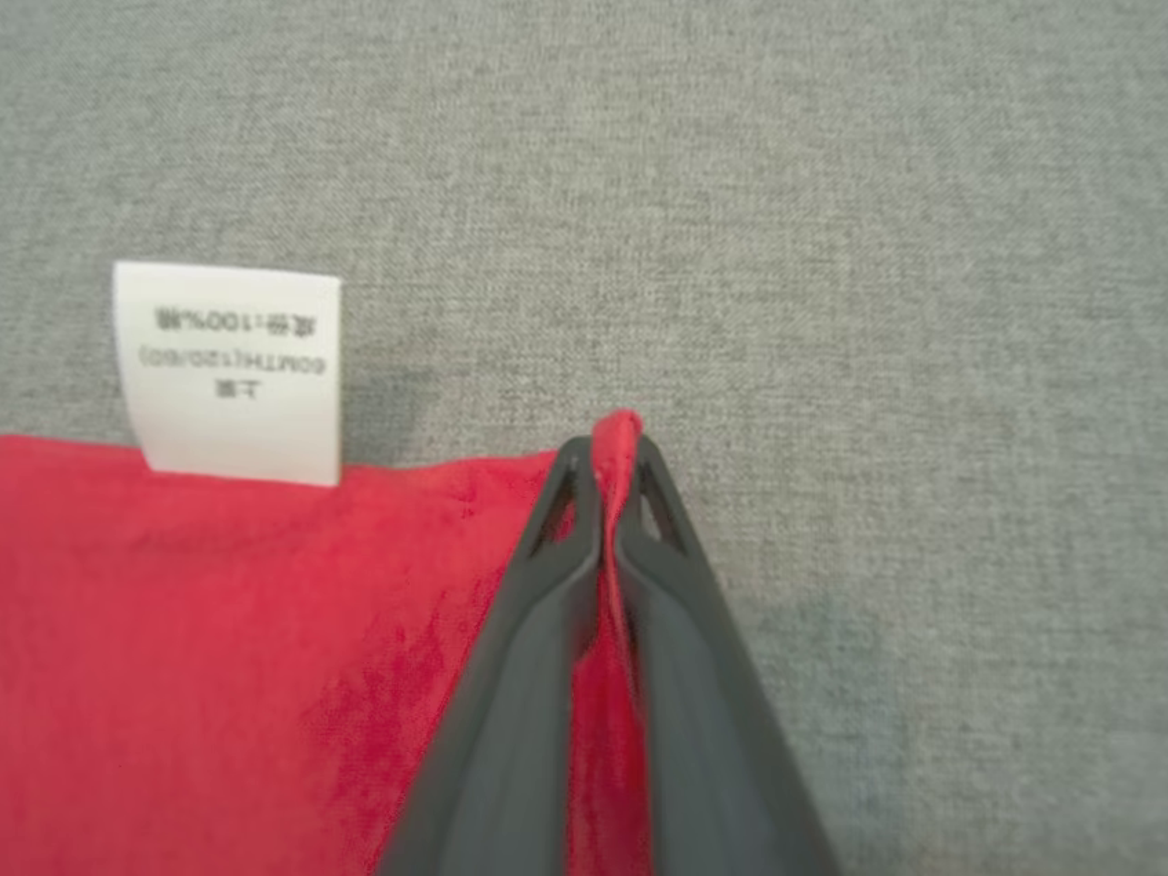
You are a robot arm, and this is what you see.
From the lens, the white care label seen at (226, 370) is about 8.9 cm away.
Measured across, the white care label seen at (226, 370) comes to 2.8 cm.
